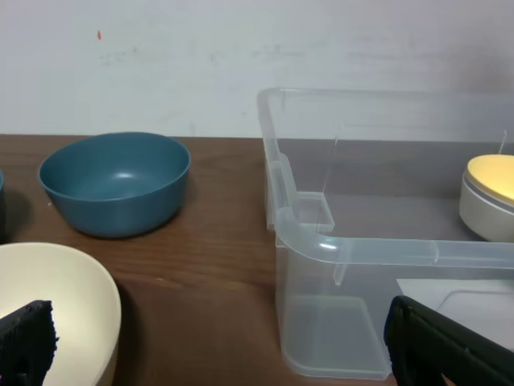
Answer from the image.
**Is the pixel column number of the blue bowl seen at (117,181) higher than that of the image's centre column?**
No.

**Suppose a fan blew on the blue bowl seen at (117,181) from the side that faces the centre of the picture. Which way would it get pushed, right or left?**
Left.

